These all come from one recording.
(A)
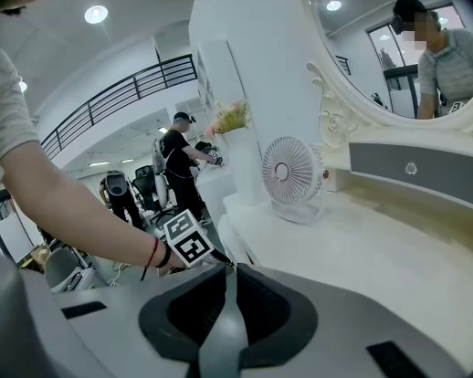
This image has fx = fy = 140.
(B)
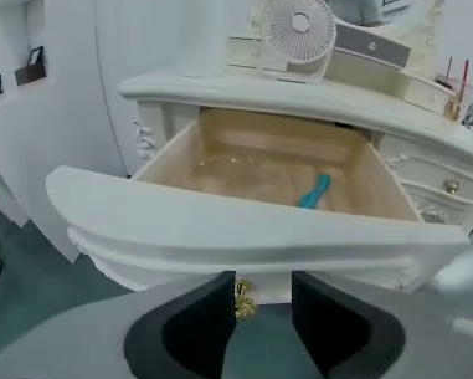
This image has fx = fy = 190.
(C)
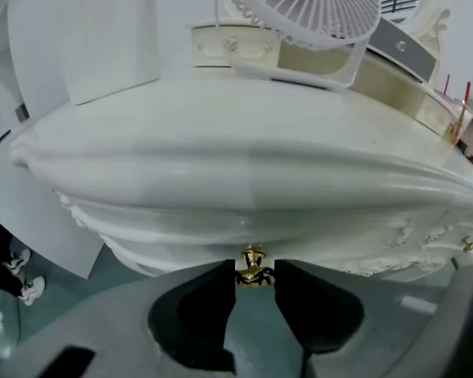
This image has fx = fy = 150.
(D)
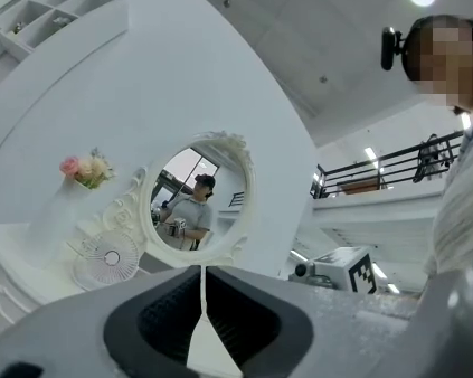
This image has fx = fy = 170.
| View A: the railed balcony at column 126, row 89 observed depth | 2.44 meters |
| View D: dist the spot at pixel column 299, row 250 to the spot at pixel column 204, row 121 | 5.27 meters |
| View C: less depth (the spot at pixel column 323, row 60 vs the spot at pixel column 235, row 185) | the spot at pixel column 235, row 185 |
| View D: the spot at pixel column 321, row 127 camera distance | 4.79 meters |
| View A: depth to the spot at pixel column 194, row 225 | 0.24 meters |
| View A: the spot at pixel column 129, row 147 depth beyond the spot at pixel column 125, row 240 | 3.38 meters |
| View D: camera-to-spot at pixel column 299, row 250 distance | 5.11 meters |
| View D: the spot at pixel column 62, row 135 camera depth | 0.51 meters |
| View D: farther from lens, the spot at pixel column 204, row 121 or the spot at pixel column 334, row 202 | the spot at pixel column 334, row 202 |
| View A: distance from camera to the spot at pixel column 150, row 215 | 2.72 meters |
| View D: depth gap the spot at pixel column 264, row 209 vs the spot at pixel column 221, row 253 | 0.17 meters |
